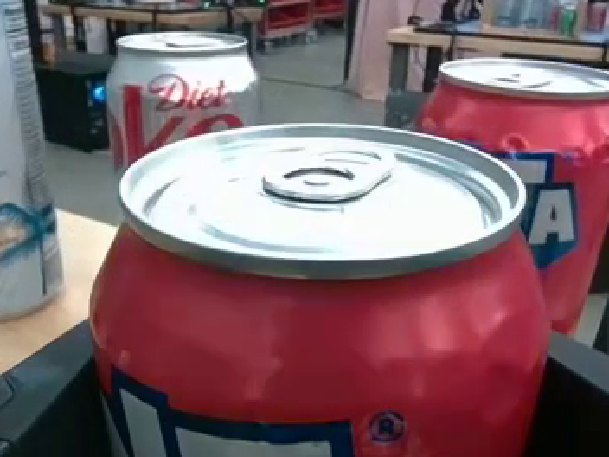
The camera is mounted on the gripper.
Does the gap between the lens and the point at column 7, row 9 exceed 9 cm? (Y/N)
Y
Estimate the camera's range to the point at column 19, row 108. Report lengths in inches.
Roughly 9 in from the viewpoint.
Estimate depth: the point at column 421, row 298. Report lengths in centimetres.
I'd say 6 cm.
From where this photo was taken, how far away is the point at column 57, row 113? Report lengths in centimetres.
I'd say 335 cm.
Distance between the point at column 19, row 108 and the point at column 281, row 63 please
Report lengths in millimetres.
Straight line: 5460 mm.
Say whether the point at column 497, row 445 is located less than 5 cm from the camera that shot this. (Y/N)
N
